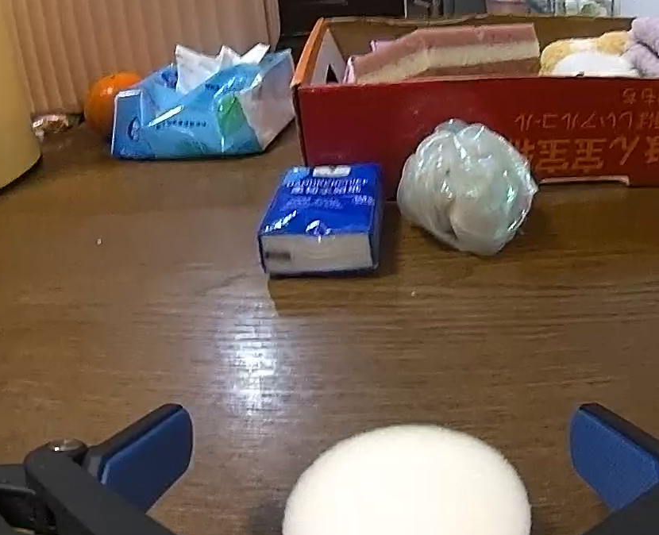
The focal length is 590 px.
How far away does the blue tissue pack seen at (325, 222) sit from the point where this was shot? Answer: 0.271m
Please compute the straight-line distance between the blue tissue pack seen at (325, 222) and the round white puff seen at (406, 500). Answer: 0.160m
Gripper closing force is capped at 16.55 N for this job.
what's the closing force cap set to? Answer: 16.55 N
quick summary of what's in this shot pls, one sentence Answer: A wrist or gripper camera view of a brown wooden table with a round white object between two blue-padded fingers, two blue tissue packs, a crumpled clear plastic bundle, an orange fruit and a red box with soft-looking items in it.
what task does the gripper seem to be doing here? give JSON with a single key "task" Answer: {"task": "seems to be picking up or placing the round white object on the table"}
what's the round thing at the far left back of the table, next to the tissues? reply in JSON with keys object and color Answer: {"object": "round fruit, looks like an orange or tangerine", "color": "orange"}
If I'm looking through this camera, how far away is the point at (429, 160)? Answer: 0.272m
